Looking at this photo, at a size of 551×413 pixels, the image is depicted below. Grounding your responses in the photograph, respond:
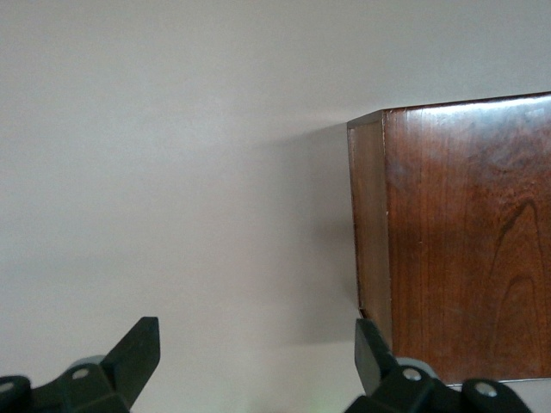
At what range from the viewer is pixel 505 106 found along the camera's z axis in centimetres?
35.1

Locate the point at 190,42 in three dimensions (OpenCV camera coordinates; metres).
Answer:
(-0.144, -0.277, 0.547)

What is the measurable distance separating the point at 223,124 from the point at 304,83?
6.01 inches

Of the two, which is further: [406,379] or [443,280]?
[443,280]

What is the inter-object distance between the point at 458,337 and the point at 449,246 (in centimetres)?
11.7

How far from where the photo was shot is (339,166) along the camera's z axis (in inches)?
22.72

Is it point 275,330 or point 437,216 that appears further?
point 275,330

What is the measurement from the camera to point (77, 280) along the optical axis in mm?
630

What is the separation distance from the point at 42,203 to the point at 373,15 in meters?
0.660

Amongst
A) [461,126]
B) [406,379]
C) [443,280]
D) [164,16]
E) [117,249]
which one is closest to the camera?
[406,379]

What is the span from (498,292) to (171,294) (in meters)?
0.524

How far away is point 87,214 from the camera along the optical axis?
60.5 cm

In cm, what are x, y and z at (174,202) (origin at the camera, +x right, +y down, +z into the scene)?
(-18.6, -1.4, 59.8)

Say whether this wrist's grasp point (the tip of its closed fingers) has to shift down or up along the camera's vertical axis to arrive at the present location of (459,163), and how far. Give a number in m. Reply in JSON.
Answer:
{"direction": "up", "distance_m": 0.113}

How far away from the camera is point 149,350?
0.140 meters

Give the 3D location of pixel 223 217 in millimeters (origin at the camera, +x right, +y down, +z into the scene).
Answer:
(-98, 13, 600)

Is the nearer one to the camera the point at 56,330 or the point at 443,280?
the point at 443,280

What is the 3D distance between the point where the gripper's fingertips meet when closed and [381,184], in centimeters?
27.3

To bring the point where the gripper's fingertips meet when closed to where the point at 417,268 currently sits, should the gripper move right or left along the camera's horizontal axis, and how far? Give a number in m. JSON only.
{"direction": "right", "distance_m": 0.173}

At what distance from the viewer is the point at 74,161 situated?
1.928 ft

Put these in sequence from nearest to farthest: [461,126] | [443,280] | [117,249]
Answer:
[461,126]
[443,280]
[117,249]

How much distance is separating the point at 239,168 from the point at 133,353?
478 millimetres

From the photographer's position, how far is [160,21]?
0.542 metres

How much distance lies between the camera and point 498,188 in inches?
14.47

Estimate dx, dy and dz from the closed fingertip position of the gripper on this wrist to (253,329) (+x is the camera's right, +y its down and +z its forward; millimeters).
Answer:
(-37, 166, 475)

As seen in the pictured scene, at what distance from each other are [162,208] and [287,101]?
0.289 m

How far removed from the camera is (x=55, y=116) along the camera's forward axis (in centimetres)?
57.4
